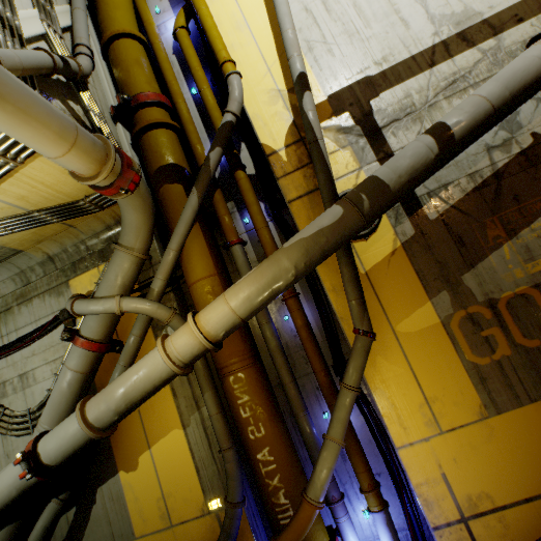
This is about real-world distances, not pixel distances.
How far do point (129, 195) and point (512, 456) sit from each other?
6213mm

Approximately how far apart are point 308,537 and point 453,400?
275 cm

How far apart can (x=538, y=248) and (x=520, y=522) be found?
11.9 feet

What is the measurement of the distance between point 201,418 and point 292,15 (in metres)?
7.23

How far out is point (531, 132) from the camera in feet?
16.2

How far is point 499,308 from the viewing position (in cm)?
467

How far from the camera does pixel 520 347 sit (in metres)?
4.54

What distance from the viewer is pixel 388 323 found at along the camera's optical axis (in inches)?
194

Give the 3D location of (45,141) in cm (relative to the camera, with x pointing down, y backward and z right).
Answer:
(-129, -331, -225)

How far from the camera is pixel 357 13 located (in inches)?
229

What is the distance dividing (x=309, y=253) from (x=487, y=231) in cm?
281

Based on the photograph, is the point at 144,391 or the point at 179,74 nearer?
the point at 144,391

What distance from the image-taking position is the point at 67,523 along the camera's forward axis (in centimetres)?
548

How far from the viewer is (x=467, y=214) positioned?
16.2 feet

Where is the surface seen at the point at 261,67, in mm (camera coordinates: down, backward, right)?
(-3675, -6049, -160)

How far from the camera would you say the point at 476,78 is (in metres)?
5.23

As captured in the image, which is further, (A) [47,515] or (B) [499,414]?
(A) [47,515]

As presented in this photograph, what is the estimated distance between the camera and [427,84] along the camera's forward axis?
5.37 metres

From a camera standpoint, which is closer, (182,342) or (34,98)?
(34,98)

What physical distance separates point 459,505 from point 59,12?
9787 millimetres

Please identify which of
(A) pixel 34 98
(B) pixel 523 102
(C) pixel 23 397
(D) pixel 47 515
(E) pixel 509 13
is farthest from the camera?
(C) pixel 23 397

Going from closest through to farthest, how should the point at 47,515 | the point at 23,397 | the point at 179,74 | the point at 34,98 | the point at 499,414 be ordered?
the point at 34,98
the point at 499,414
the point at 47,515
the point at 23,397
the point at 179,74

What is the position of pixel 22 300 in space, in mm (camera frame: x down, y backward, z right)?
(572, -6348, -4766)
